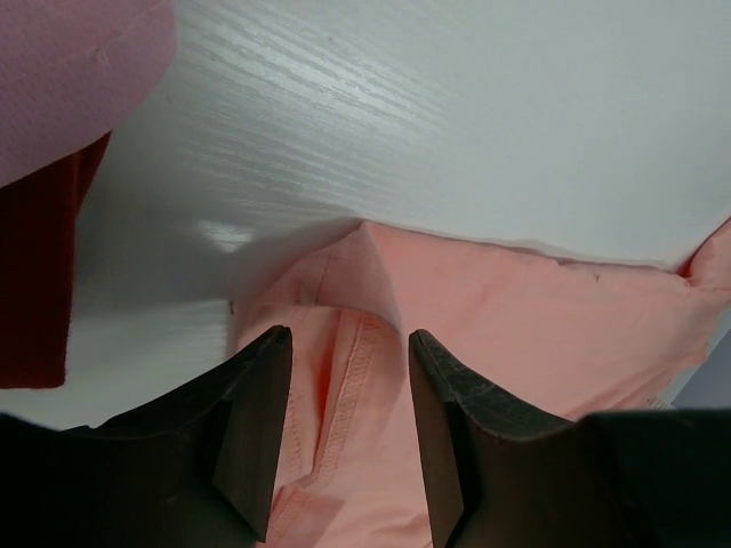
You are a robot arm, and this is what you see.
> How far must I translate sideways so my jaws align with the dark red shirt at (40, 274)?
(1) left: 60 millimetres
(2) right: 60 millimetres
1
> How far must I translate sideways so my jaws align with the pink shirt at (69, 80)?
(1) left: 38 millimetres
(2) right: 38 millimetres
1
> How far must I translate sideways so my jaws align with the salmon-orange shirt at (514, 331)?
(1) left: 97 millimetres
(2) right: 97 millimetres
2
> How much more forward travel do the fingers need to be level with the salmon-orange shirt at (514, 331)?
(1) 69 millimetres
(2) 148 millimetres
1
